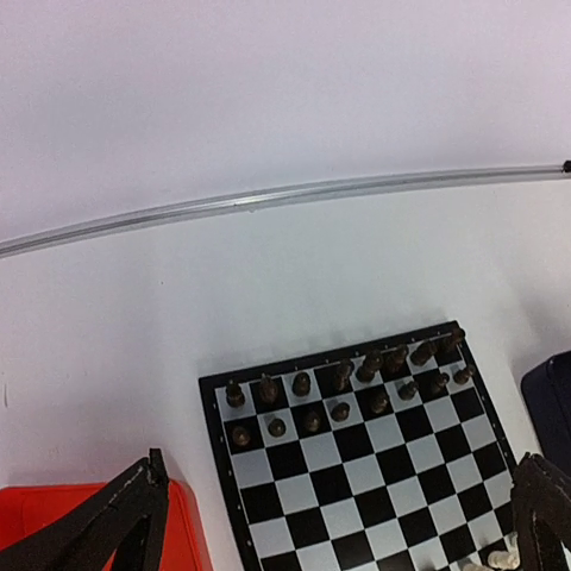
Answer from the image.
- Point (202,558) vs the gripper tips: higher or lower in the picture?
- In the picture, point (202,558) appears lower than the gripper tips.
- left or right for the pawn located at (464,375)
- Right, as far as I can tell.
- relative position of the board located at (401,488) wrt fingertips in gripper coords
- 55 mm to the right, 229 mm down and 160 mm forward from the fingertips.
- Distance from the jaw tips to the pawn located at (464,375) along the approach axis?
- Estimated 251 mm.
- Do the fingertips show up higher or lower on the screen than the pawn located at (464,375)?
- The fingertips are lower in the frame.
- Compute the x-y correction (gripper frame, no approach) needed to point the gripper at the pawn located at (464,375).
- The alignment correction needed for the pawn located at (464,375) in the tool frame is 125 mm to the right and 168 mm down.
